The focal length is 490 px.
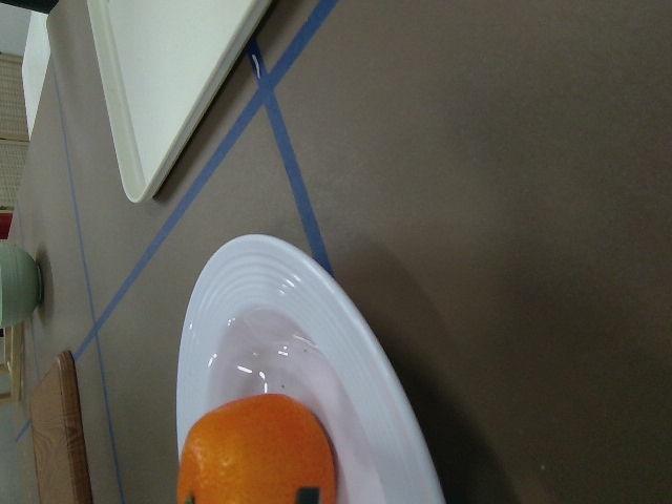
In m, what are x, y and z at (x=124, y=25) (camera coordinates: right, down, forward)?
(-0.185, -0.195, 0.421)

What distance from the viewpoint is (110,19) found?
45.1 cm

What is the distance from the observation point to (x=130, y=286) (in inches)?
17.53

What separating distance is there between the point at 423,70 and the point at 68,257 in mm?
593

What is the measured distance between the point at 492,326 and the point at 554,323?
2.1 centimetres

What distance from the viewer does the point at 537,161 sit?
0.148 metres

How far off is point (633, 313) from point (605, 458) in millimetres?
42

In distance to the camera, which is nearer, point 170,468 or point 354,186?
point 354,186

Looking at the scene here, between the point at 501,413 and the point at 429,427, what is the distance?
33mm

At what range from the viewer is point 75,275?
60.7 centimetres

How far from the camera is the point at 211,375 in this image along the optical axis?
0.816ft

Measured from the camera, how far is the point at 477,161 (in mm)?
164

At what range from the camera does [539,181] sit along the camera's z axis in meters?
0.147

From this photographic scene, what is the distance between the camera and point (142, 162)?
0.396m

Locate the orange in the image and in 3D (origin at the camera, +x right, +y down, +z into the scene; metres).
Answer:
(257,450), at (-0.031, 0.077, 0.187)

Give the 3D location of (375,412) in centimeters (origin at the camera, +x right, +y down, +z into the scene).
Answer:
(1.1, 4.7, 14.2)

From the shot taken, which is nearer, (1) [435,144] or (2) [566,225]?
(2) [566,225]

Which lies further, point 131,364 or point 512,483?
point 131,364
